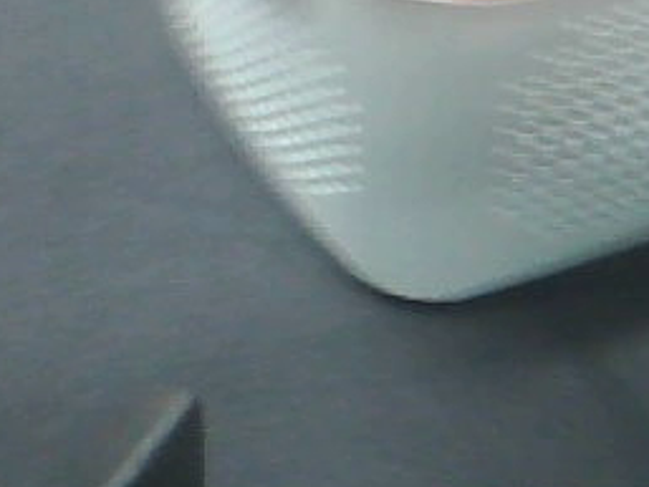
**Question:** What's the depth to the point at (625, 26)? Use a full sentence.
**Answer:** The distance between the lens and the point at (625, 26) is 375 millimetres.

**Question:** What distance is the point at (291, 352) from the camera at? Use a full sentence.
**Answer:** Relative to the camera, the point at (291, 352) sits at a depth of 469 millimetres.

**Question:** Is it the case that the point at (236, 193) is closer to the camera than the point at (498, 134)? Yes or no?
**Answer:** No

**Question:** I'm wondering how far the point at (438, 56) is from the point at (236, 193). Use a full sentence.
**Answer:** The segment joining the point at (236, 193) and the point at (438, 56) has a length of 168 millimetres.

